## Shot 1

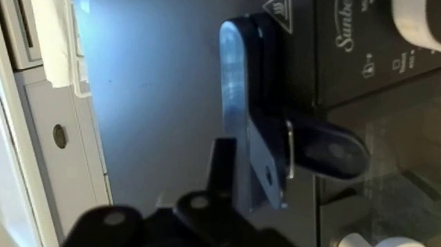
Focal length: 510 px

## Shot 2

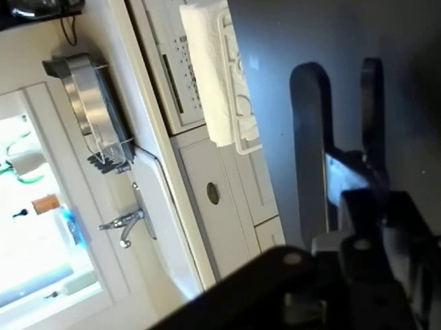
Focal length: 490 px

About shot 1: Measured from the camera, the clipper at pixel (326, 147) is 164 millimeters away.
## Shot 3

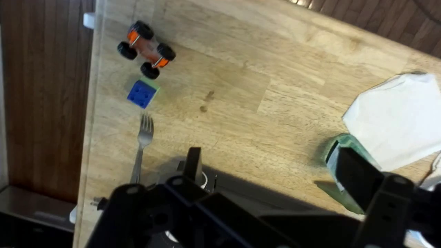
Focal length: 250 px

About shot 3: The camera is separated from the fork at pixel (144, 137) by 448 millimeters.
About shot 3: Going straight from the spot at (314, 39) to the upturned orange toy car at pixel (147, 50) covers 242 millimeters.
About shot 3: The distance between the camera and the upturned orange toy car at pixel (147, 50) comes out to 361 millimeters.
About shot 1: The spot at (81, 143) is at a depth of 1475 millimeters.
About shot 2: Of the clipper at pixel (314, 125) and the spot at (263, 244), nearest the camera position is the clipper at pixel (314, 125).
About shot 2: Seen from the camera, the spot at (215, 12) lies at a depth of 430 millimeters.
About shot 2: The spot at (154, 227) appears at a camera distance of 1828 millimeters.
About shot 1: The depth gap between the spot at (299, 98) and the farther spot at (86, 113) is 1284 millimeters.
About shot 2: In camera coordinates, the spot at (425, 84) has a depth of 177 millimeters.
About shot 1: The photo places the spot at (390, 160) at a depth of 212 millimeters.
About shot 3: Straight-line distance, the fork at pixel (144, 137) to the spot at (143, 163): 66 millimeters.
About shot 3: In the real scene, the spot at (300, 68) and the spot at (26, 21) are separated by 1395 millimeters, point to point.
